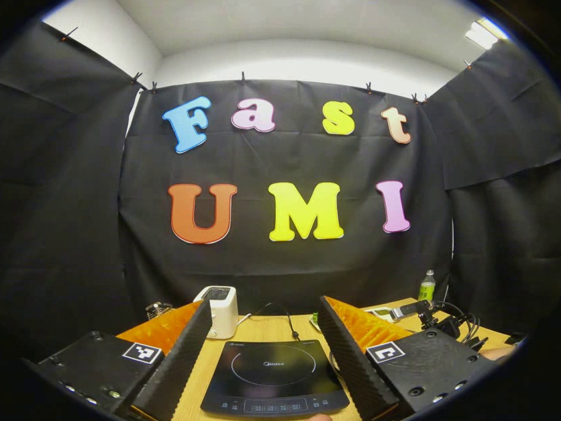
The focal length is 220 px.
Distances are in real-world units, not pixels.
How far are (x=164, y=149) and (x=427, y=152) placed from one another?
1498mm

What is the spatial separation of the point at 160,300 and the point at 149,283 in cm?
10.8

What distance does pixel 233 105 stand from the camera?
39.61 inches

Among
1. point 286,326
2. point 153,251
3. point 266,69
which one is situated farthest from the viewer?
point 266,69

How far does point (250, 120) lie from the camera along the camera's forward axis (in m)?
1.012

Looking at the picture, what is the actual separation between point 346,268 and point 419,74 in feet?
6.689

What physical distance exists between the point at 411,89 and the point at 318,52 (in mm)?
933

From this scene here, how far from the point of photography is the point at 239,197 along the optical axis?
961 millimetres

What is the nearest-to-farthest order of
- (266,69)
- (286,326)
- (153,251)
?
1. (286,326)
2. (153,251)
3. (266,69)

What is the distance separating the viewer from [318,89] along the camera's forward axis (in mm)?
1077

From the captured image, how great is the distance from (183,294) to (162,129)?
0.960 m

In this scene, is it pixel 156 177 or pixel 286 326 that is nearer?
pixel 286 326

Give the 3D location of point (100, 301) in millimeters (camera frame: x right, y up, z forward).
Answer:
(-797, -470, 620)

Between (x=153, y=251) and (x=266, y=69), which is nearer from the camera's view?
(x=153, y=251)

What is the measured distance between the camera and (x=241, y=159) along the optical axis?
38.64 inches

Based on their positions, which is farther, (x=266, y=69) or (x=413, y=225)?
(x=266, y=69)

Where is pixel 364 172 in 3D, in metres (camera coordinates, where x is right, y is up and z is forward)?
(0.427, 0.213, 1.011)

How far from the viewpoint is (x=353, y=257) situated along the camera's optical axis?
96.3 cm

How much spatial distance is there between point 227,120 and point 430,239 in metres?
1.325

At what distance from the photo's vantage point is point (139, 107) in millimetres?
912

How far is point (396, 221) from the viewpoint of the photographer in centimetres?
99.8

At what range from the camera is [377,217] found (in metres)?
0.988

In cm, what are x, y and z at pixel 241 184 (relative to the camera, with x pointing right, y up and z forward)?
(-17.7, 13.7, 96.9)
